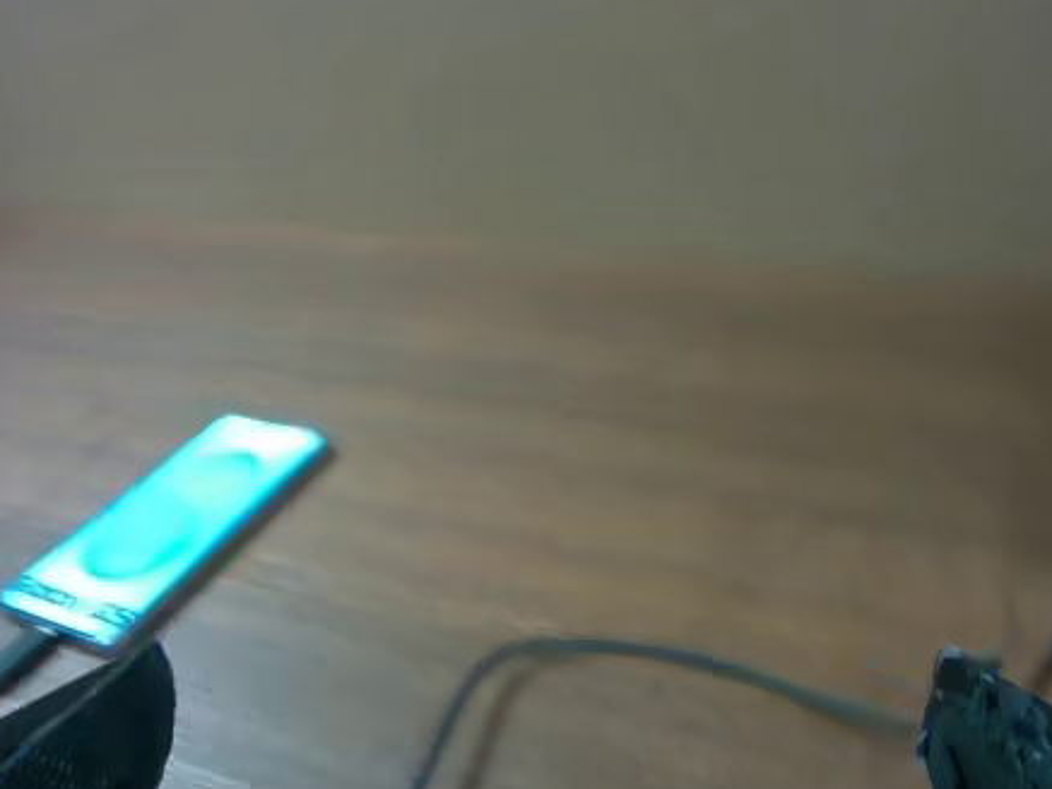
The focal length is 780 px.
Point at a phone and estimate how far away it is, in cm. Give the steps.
Location: (102, 590)
Edges: (52, 629), (302, 429)
Span in pixels = sqrt((302 - 52)^2 + (629 - 429)^2) = 320 px
Physical span ≈ 14.0 cm
Depth = focal length * physical span / span in pixels = 780 * 14.0 / 320 = 34.1 cm
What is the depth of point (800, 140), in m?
0.532
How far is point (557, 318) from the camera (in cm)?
51.4
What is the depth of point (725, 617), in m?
0.300
